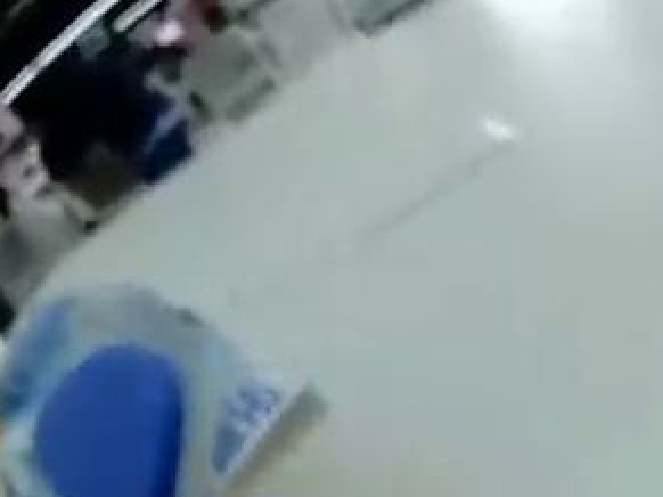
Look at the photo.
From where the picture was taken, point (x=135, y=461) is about 13 cm away.
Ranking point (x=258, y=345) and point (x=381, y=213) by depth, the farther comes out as point (x=381, y=213).
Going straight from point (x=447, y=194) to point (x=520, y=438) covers 18 cm.
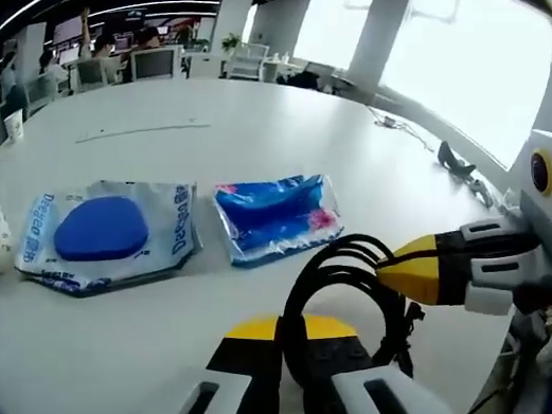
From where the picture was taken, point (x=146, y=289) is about 15 cm away.
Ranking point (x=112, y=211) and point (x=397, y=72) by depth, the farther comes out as point (x=397, y=72).
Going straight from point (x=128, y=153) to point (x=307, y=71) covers 253 cm.
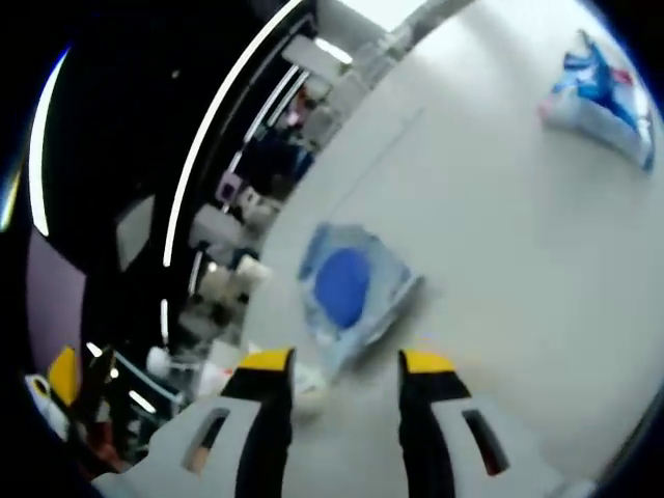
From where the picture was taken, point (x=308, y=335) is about 26 cm away.
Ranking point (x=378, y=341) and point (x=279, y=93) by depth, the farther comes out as point (x=279, y=93).
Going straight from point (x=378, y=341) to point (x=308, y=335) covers 13 cm.
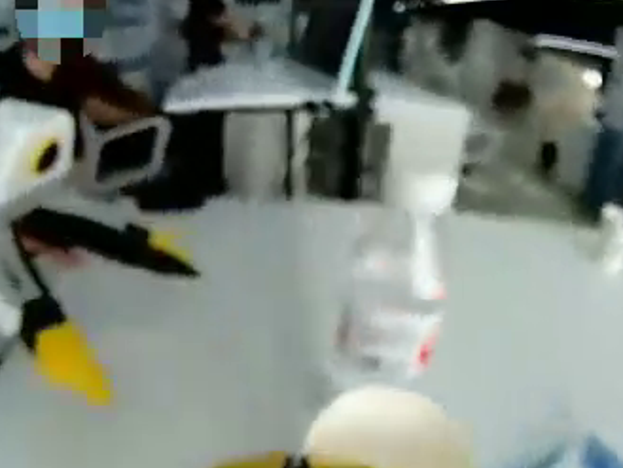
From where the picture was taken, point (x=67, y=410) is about 23 cm away.
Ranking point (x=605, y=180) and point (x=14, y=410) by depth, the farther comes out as point (x=605, y=180).
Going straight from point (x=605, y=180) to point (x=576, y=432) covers 331 cm.
